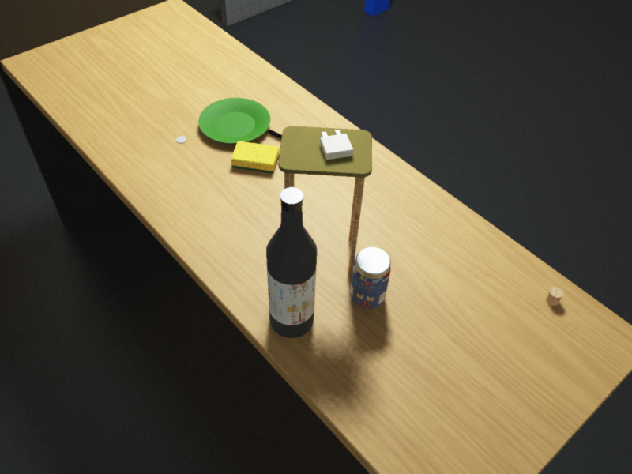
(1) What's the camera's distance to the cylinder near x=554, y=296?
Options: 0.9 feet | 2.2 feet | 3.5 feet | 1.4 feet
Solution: 3.5 feet
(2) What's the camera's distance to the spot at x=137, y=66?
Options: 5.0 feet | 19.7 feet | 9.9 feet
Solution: 5.0 feet
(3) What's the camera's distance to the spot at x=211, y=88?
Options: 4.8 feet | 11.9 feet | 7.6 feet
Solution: 4.8 feet
